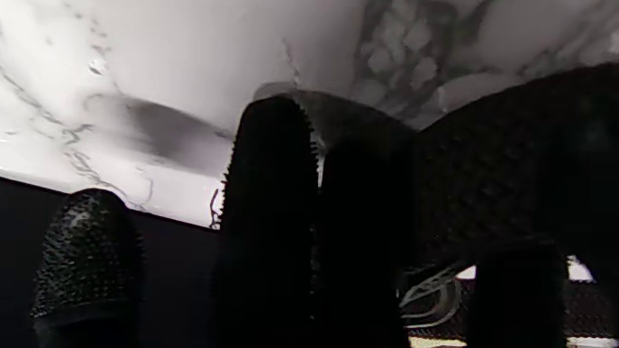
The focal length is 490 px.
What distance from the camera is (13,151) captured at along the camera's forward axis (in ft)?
0.46

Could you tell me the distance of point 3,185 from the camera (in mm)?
155

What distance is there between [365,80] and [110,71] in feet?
0.18

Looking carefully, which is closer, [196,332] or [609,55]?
[609,55]

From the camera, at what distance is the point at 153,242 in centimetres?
17.9

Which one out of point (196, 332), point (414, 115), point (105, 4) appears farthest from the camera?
point (196, 332)

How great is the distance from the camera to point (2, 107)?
4.78 inches

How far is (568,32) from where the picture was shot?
0.09 meters

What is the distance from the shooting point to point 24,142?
0.14m

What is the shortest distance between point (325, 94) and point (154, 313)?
0.10 metres

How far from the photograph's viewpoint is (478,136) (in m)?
0.11

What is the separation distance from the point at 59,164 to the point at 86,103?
0.04 m

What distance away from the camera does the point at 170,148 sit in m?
0.14

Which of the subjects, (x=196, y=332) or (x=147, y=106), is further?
(x=196, y=332)

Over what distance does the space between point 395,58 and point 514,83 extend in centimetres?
2.8

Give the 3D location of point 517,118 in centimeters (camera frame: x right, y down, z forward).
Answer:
(4.5, -1.2, 10.3)

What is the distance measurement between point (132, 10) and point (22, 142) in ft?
0.21

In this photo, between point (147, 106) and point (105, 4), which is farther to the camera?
point (147, 106)

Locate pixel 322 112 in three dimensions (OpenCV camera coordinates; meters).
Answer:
(0.003, -0.015, 0.119)

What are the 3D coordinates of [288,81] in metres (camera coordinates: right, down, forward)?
(-0.004, -0.020, 0.109)

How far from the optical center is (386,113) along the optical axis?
4.62 inches

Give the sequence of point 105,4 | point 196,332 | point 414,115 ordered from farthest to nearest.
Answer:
point 196,332, point 414,115, point 105,4

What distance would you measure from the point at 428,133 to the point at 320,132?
0.088 ft
